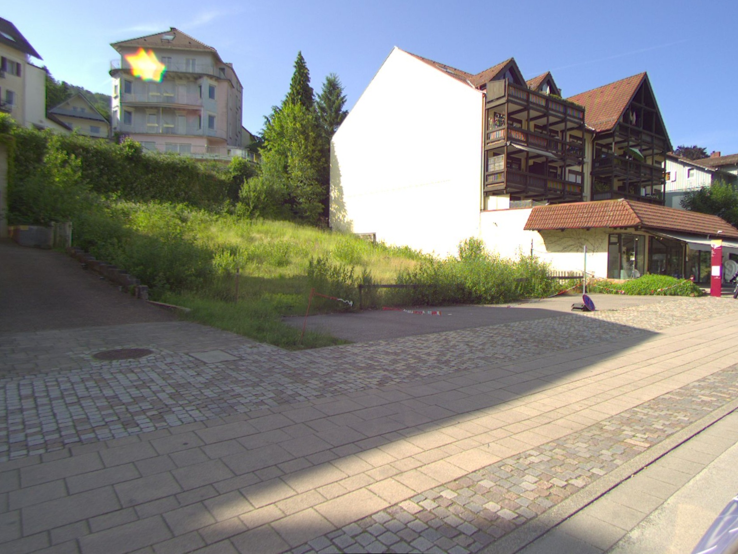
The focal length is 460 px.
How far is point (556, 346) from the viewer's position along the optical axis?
27.3 feet

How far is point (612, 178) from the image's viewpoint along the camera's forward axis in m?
39.4

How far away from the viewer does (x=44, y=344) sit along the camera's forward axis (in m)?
7.44

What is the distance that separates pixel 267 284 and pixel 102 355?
9.77 metres

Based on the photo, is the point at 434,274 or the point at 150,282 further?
the point at 434,274

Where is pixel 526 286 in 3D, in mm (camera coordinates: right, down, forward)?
(7184, 415, 20713)

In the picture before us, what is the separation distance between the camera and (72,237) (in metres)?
19.8

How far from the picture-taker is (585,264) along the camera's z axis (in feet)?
84.6

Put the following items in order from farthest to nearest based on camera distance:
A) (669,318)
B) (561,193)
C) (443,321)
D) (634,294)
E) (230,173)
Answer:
(230,173) → (561,193) → (634,294) → (669,318) → (443,321)

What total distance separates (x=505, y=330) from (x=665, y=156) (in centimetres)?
4501

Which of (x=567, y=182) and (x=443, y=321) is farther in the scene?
(x=567, y=182)

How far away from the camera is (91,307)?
11.1 m

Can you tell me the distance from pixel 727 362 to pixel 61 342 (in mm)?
11025

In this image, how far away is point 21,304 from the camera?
10.9m

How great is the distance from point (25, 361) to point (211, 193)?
1393 inches

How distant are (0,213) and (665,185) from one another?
58560 millimetres

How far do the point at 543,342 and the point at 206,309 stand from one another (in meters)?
7.28

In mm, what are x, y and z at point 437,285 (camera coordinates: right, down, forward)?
(2454, 298, 16317)

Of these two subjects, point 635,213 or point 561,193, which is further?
point 561,193

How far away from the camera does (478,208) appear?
102 ft

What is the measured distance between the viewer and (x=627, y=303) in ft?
53.4

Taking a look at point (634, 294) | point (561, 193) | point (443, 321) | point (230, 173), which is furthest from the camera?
point (230, 173)

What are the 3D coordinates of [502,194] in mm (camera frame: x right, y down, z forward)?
(8852, -5298, 30132)
